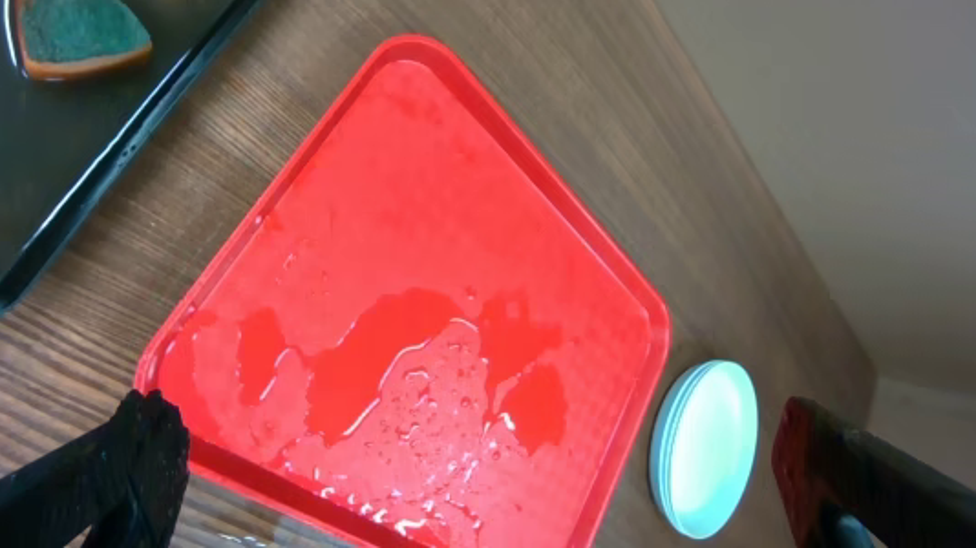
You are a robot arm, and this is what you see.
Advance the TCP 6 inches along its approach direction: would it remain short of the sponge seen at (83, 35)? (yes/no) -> Yes
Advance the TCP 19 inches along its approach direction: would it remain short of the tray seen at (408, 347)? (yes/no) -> No
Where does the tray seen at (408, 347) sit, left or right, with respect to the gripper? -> Left
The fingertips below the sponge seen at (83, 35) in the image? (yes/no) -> Yes
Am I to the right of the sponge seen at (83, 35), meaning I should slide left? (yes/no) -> Yes
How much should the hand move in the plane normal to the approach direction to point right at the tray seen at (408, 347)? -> Left 1.9 inches, then down 7.3 inches
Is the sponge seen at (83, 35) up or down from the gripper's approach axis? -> Up
